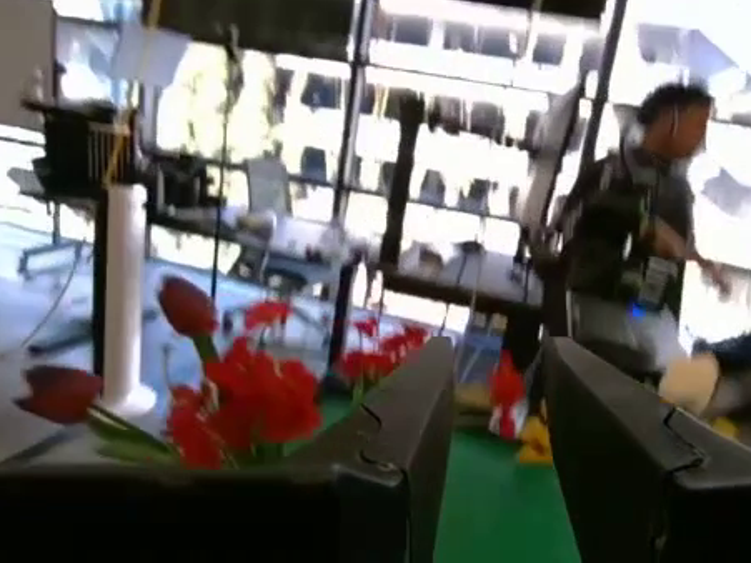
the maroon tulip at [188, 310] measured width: 3.0 centimeters.
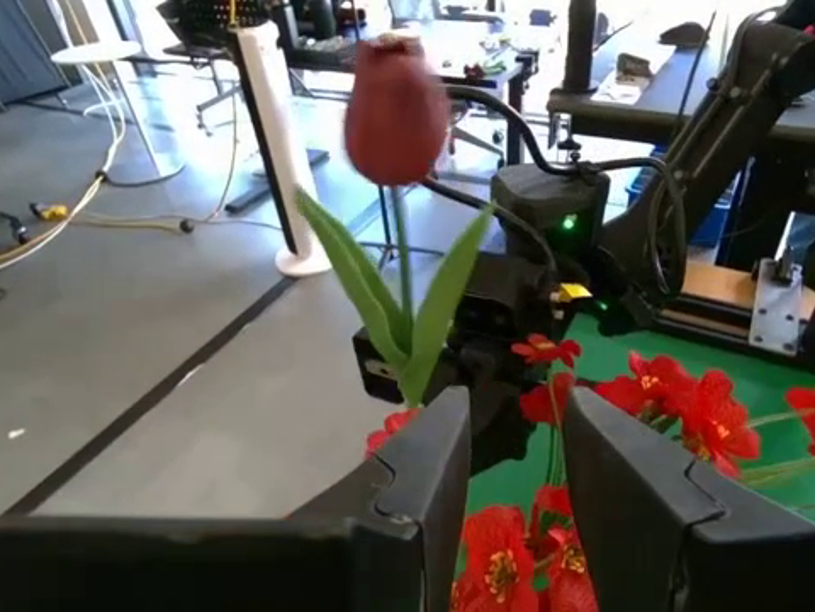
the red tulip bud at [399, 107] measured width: 3.0 centimeters.
